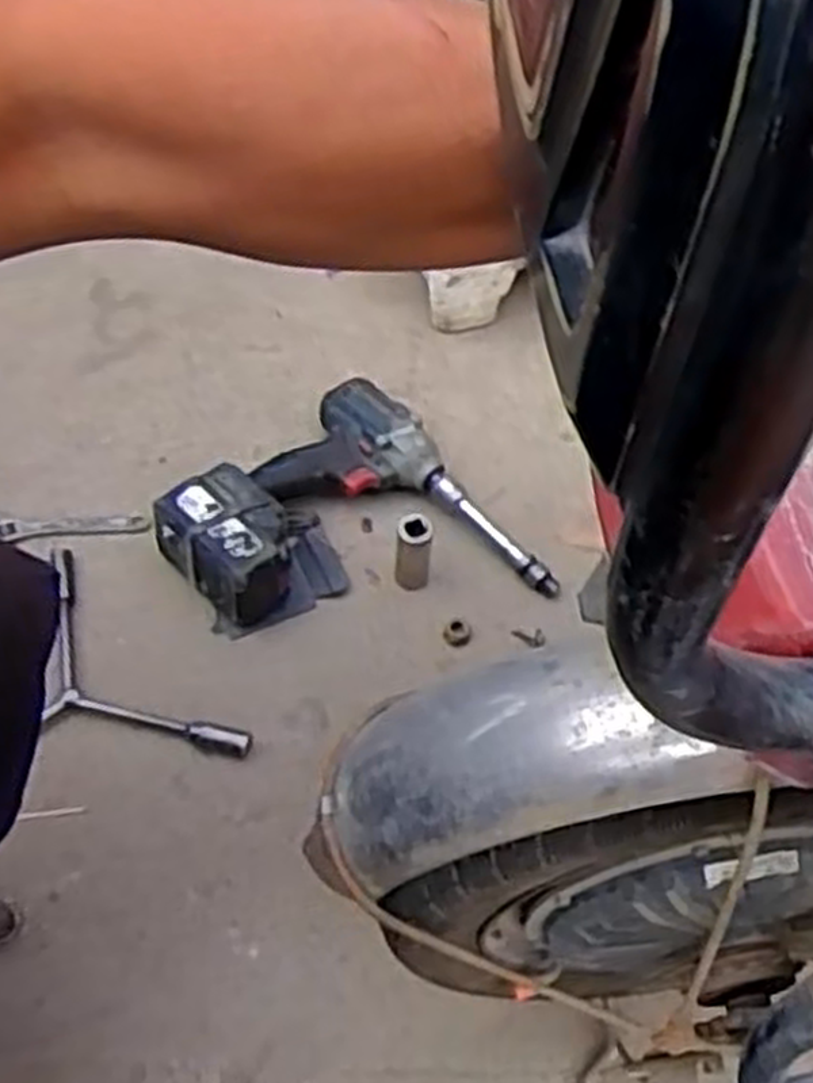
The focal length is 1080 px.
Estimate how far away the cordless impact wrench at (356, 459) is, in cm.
89.4
